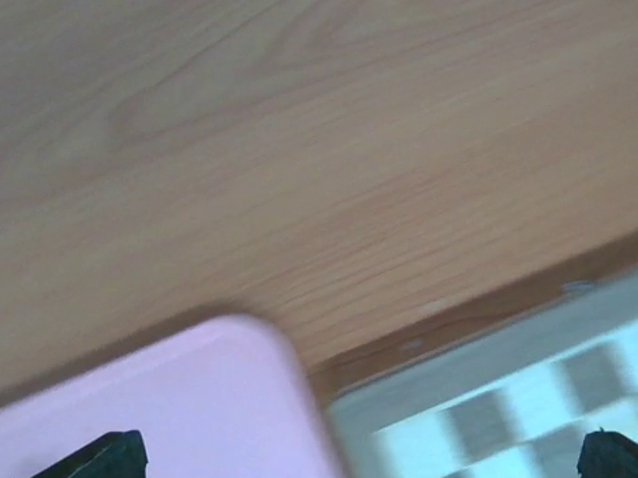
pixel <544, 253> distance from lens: 29 cm
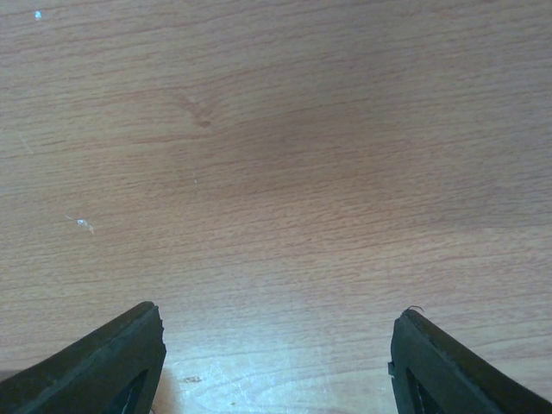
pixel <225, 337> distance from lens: 14 cm
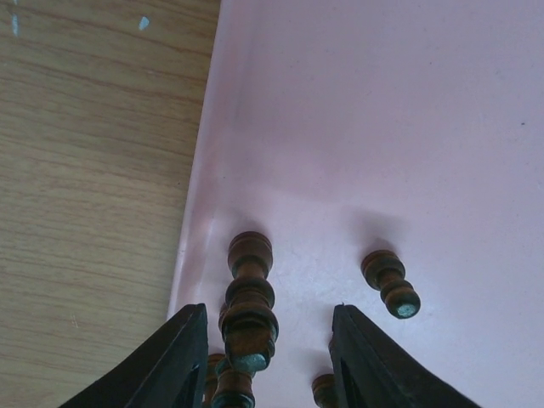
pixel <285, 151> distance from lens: 12 cm
